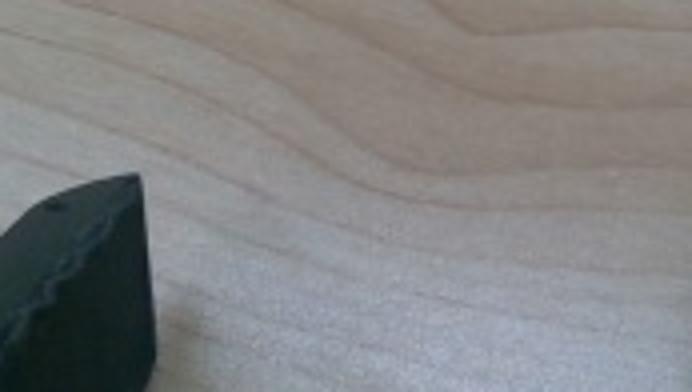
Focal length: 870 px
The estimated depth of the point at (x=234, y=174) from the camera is 116 mm.
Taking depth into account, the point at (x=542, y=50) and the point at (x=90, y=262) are 74 mm apart.
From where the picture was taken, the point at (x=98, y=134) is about 120 mm away.
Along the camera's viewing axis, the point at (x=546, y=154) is 115 mm out.
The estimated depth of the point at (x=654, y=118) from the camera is 117 mm.
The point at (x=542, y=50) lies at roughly 123 mm from the camera.
